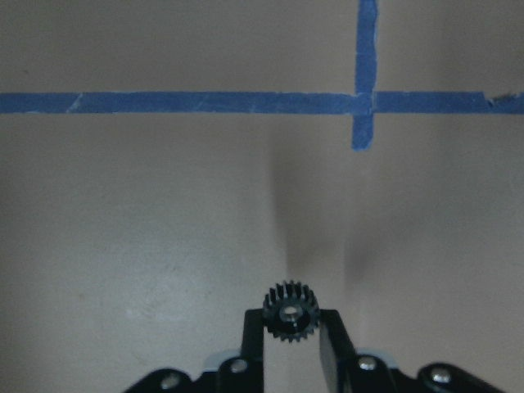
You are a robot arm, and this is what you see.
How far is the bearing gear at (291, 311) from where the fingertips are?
1 cm

